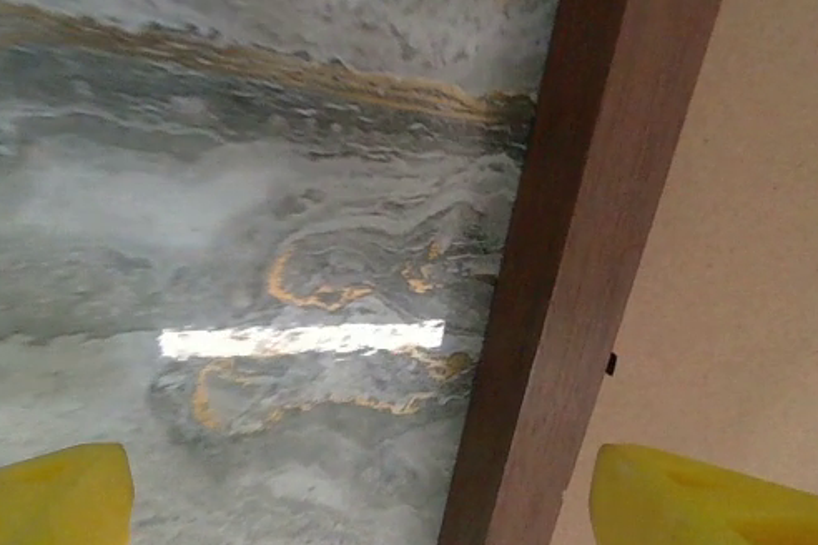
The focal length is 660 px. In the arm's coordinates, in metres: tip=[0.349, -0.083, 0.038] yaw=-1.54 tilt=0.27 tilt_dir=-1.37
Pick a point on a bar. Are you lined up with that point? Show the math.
Bar: pixel (594, 170)
Going straight down, the gripper lands at: (324, 384)
Offset right in the picture: about 0.037 m
Offset up in the picture: about 0.041 m
Picture right, in the arm's axes = (cos(yaw), sin(yaw)) = (cos(-1.54), sin(-1.54)) = (0.031, -1.000)
Picture up, in the arm's axes = (-sin(yaw), cos(yaw)) = (1.000, 0.031)
Move = offset right * picture right + offset up * picture up = 0.037 * (0.031, -1.000) + 0.041 * (1.000, 0.031) = (0.042, -0.036) m
Target = tip + move = (0.349, -0.083) + (0.042, -0.036) = (0.391, -0.119) m
Length of the move = sqrt(0.042^2 + (-0.036)^2) = 0.055 m
Lined up (within 0.02 m)? 0.055 >= 0.02, so no
